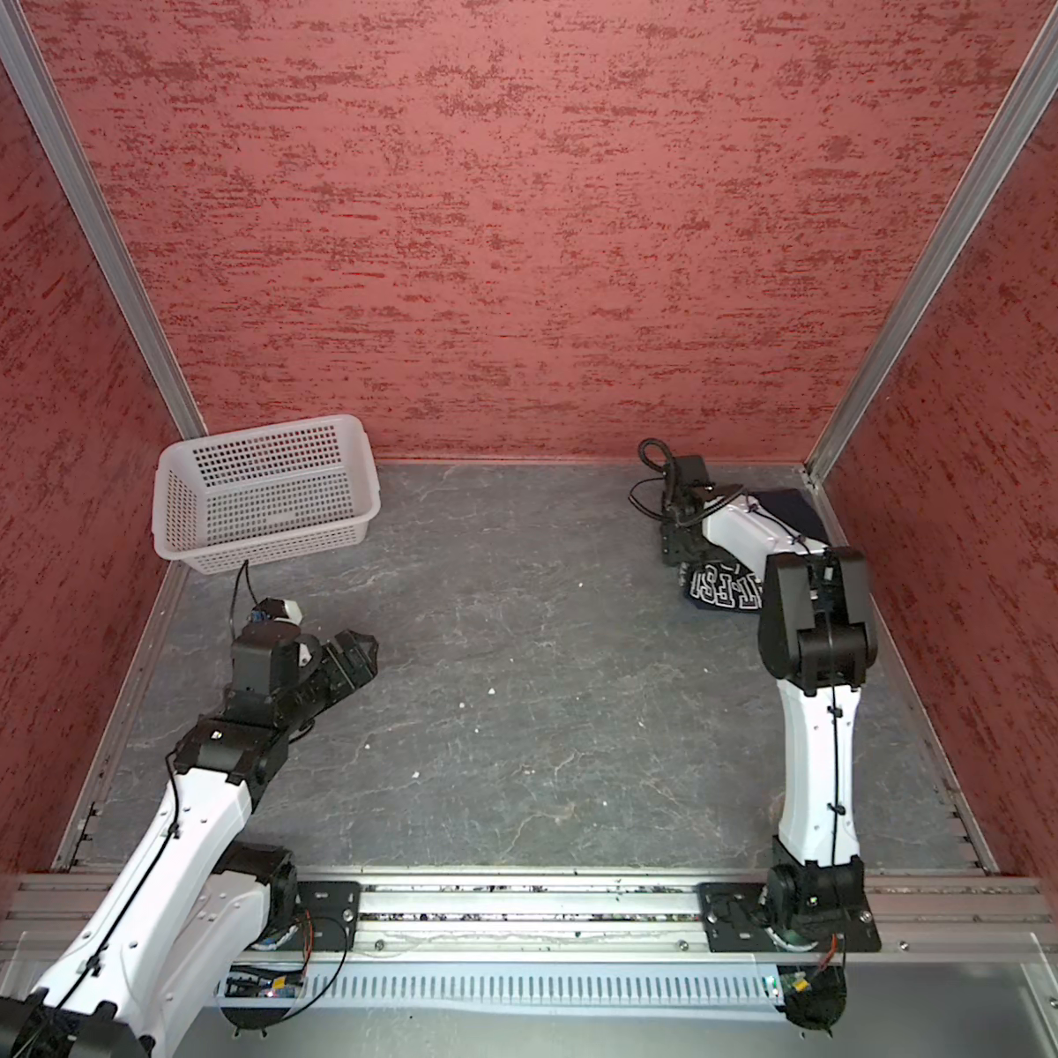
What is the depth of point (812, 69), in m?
0.769
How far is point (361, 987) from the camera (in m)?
0.714
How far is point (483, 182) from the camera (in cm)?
85.9
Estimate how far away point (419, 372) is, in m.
1.110
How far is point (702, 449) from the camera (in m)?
1.254
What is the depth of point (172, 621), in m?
1.037
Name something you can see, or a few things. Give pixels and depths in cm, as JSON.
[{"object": "white plastic laundry basket", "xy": [229, 500], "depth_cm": 116.8}, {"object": "aluminium front rail", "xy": [451, 919], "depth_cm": 76.4}]
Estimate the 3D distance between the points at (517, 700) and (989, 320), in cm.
83.6
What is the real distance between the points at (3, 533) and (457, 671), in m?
0.599
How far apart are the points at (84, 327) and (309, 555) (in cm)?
46.1
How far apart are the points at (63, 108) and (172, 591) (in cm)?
70.1
